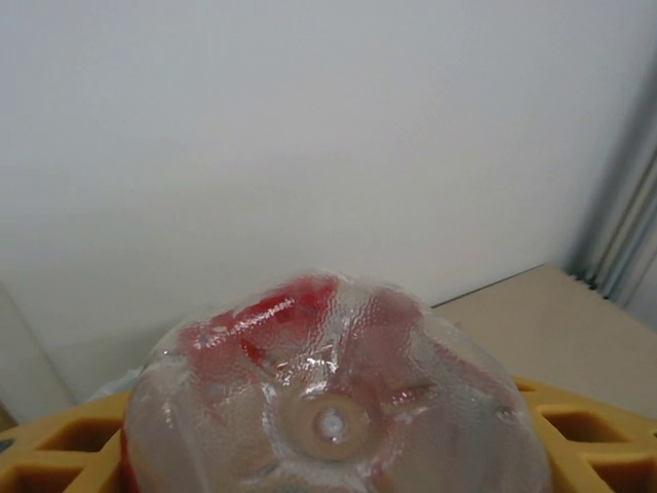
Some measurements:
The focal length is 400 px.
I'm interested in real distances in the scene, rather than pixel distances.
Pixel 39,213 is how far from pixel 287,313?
Around 39.7 centimetres
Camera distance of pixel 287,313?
Around 7.2 centimetres
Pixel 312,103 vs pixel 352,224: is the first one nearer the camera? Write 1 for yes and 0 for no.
1
